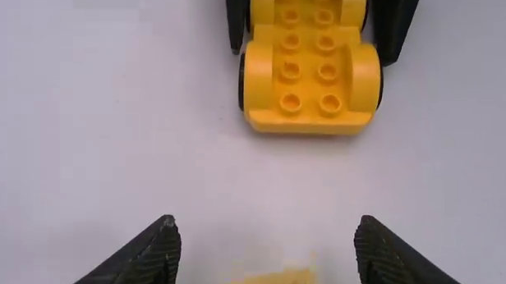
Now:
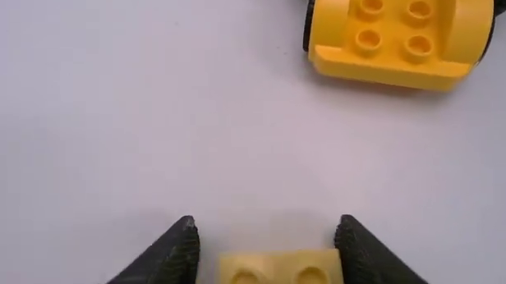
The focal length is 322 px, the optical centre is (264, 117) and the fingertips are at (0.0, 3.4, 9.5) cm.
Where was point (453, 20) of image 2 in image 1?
[353, 81]
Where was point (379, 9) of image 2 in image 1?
[297, 74]
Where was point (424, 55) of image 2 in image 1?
[335, 111]
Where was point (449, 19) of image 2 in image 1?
[350, 79]
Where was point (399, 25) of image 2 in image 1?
[315, 86]
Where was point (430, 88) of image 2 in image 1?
[344, 133]
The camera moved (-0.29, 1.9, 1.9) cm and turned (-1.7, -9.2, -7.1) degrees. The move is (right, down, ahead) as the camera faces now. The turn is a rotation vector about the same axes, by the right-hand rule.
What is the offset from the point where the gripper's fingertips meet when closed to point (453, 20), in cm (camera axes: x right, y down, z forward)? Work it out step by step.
Same point in image 1: (353, 81)
Lens distortion: small
With the camera's turn undone = (353, 81) rotated by (1.7, 9.2, 7.1) degrees = (417, 84)
Parallax in y = 84 − 20 = 64 px
Pixels from centre = 84 − 117 = -33 px
Depth = (focal length × move down − pixels from centre × move ahead) ÷ parallax = (322 × 1.9 − (-33) × 1.9) ÷ 64 = (611.8 − (-62.7)) ÷ 64 = 674.5 ÷ 64 = 10.5 cm
Right of the camera = (x − centre x) × depth ÷ focal length = (453 − 264) × 10.5 ÷ 322 = 6.2 cm
Down from the camera = (y − centre y) × depth ÷ focal length = (20 − 117) × 10.5 ÷ 322 = -3.2 cm
Offset = (right, down, depth) − fingertips = (6.2, -3.2, 10.5) − (0.0, 3.4, 9.5) = (6.2, -6.6, 1.0) cm
Between the fingers? no
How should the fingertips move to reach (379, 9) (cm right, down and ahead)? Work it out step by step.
Same point in image 1: (297, 74)
Lens distortion: small
With the camera's turn undone = (297, 74) rotated by (1.7, 9.2, 7.1) degrees = (357, 71)
Parallax in y = 71 − 9 = 62 px
Pixels from centre = 71 − 117 = -46 px
Depth = (focal length × move down − pixels from centre × move ahead) ÷ parallax = (322 × 1.9 − (-46) × 1.9) ÷ 62 = (611.8 − (-87.4)) ÷ 62 = 699.2 ÷ 62 = 11.3 cm
Right of the camera = (x − centre x) × depth ÷ focal length = (379 − 264) × 11.3 ÷ 322 = 4.0 cm
Down from the camera = (y − centre y) × depth ÷ focal length = (9 − 117) × 11.3 ÷ 322 = -3.8 cm
Offset = (right, down, depth) − fingertips = (4.0, -3.8, 11.3) − (0.0, 3.4, 9.5) = (4.0, -7.2, 1.8) cm
Between the fingers? no
